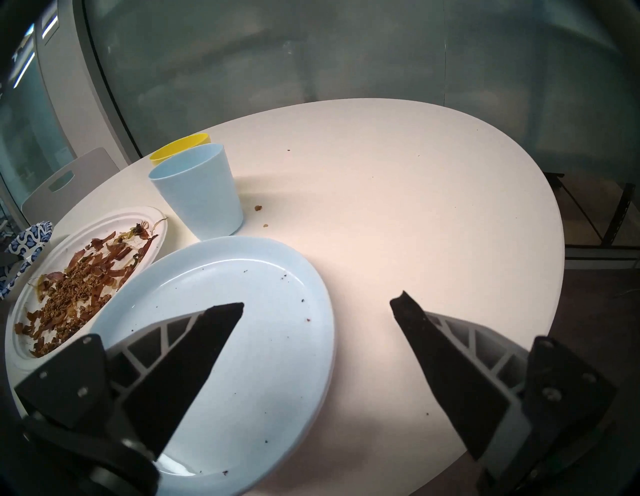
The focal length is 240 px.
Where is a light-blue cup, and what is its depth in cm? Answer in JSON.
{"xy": [194, 179], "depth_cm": 19.9}
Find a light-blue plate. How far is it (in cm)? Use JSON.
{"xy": [258, 402], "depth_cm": 12.6}
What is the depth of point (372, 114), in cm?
50.8
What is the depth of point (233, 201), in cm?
24.4
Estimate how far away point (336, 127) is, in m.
0.481
